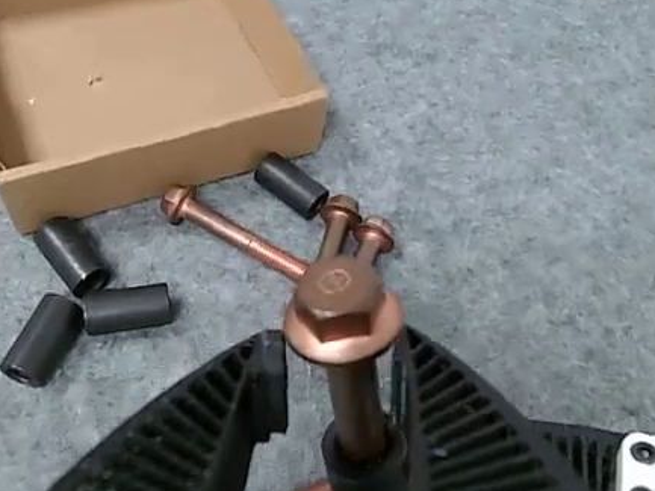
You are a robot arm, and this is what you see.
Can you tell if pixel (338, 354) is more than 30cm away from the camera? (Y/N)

N

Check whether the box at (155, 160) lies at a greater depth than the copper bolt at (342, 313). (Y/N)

Y

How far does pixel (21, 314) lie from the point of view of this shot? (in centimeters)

Approximately 30.3cm

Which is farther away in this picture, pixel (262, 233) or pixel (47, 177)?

Pixel (262, 233)

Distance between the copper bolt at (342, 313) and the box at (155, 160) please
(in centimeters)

Approximately 20.4cm

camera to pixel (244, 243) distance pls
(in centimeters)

Approximately 31.5cm

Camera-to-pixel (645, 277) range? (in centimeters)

Approximately 33.4cm

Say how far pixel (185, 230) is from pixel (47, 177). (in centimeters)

Approximately 7.0cm

